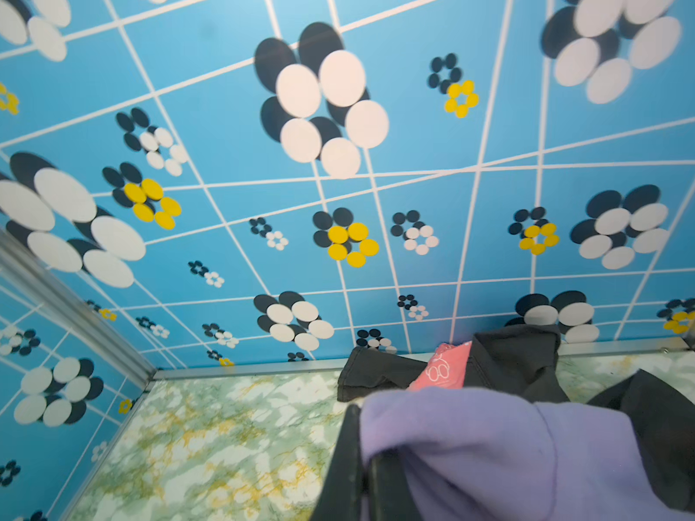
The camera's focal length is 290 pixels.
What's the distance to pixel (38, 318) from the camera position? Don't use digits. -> Sixty-three centimetres
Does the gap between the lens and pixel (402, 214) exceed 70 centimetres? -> No
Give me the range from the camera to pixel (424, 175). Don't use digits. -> Forty centimetres
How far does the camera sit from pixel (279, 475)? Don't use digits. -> Fifty-one centimetres
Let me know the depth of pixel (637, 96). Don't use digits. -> Thirty-one centimetres
